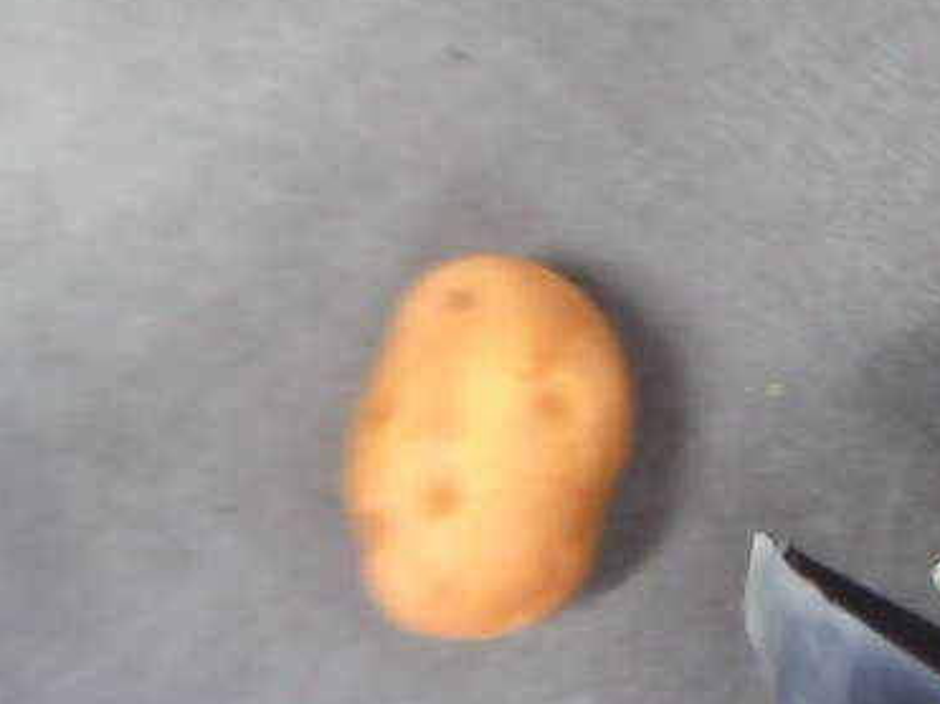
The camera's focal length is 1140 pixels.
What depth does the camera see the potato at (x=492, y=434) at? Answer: Somewhere near 25.1 cm.
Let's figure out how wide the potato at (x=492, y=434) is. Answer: Best guess: 6.2 cm.
